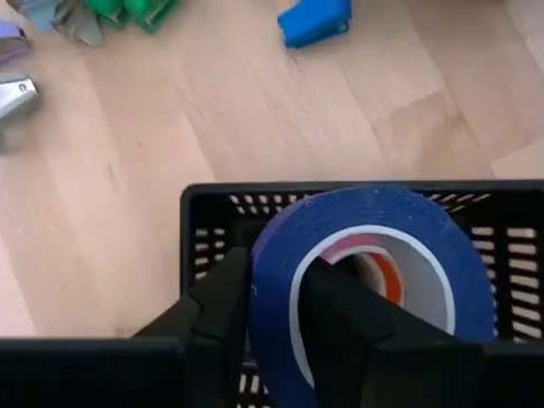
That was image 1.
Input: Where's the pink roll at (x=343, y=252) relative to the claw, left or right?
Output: Right
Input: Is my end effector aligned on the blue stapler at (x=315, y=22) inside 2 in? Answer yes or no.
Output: No
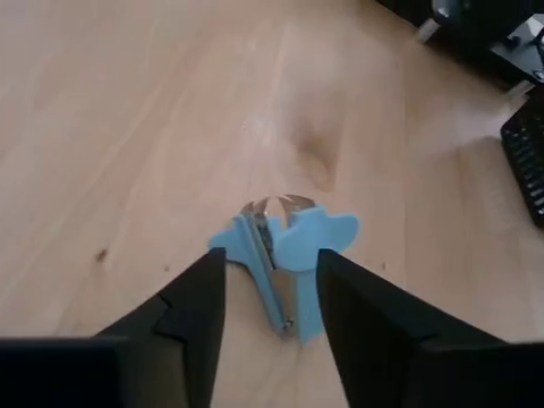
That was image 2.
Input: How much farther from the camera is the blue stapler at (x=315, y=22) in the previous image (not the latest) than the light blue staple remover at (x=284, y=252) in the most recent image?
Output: 2.2 in
